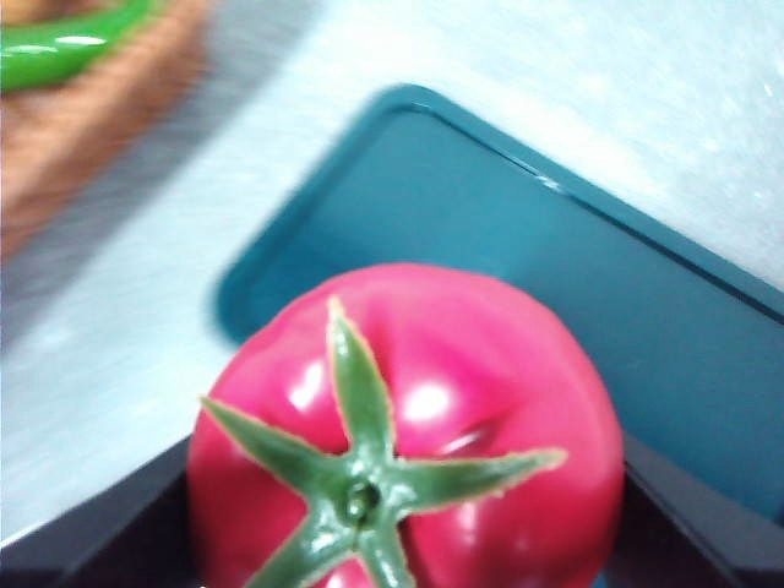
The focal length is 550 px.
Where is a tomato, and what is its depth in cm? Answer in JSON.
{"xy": [488, 379], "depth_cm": 8.1}
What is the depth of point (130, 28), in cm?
27.5
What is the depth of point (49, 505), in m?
0.243
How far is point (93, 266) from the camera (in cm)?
27.7
